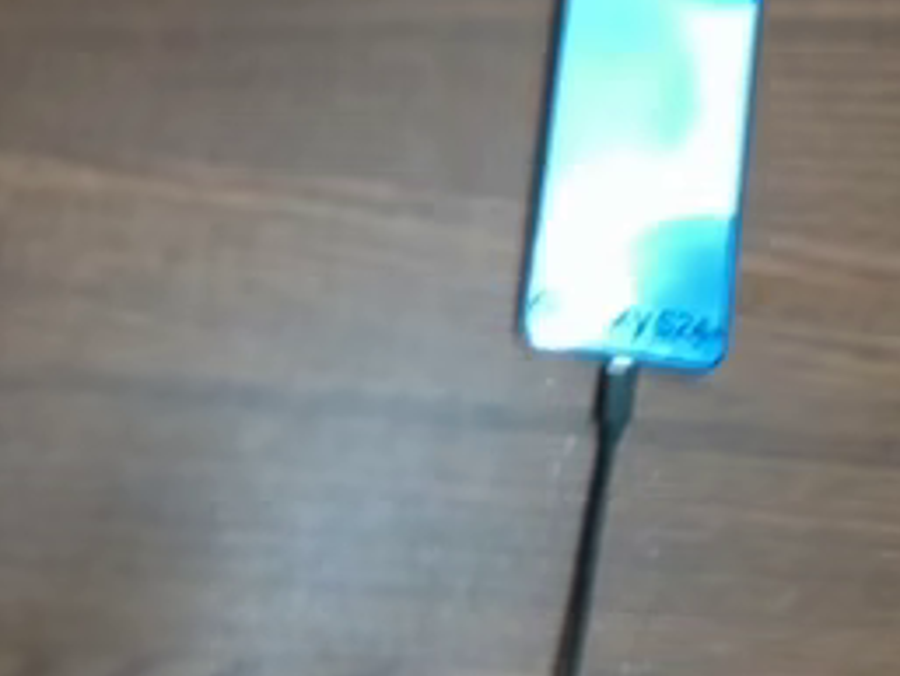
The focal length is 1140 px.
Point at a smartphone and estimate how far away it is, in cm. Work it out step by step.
Pixel: (649, 120)
Edge pixels: (543, 134), (744, 160)
Apparent size = √((744 - 543)² + (160 - 134)²) = 203 px
Physical size ≈ 7.6 cm
Distance = focal length · physical size / apparent size = 1140 · 7.6 / 203 = 42.7 cm
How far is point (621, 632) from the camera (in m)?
0.397
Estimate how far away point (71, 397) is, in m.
0.366
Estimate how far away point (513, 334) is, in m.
0.398
